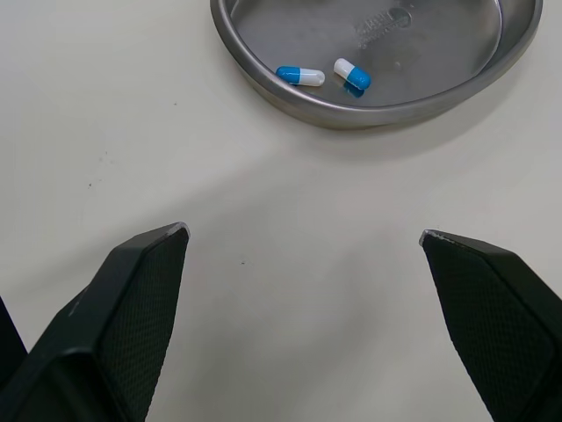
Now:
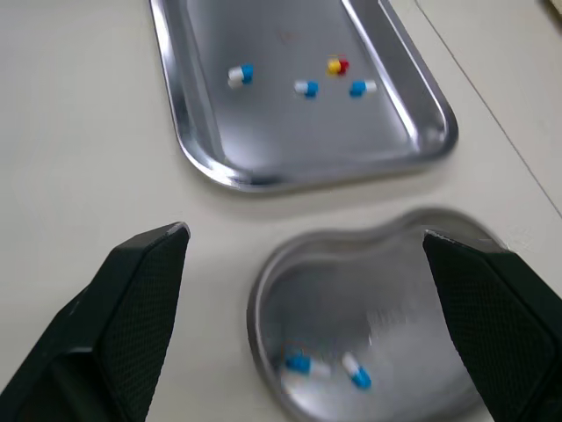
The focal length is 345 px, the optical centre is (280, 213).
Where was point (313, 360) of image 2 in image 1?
[305, 68]
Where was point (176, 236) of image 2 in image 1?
on the gripper
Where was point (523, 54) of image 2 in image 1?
out of view
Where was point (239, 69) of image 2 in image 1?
out of view
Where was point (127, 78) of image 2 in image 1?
out of view
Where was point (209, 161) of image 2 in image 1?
out of view
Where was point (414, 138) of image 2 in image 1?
out of view
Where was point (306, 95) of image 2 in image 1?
out of view
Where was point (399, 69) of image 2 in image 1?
out of view
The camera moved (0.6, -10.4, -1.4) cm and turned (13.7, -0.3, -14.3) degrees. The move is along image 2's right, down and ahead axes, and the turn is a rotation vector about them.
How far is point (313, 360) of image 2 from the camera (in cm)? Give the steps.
Same point in image 1: (305, 68)
Lens distortion: small
Without the rotation = (305, 68) rotated by (-13.7, 0.3, 14.3) degrees = (328, 167)
Parallax in y = 167 - 360 = -193 px
Pixels from centre = 167 - 213 = -46 px
Depth = (focal length × move down - pixels from centre × move ahead) / parallax = (345 × (-10.4) - (-46) × (-1.4)) / (-193) = (-3588 - 64.4) / (-193) = -3652.4 / (-193) = 18.9 cm
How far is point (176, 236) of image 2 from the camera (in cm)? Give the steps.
Same point in image 1: it moves with the camera, so can't triangulate
Depth ≈ 9.3 cm
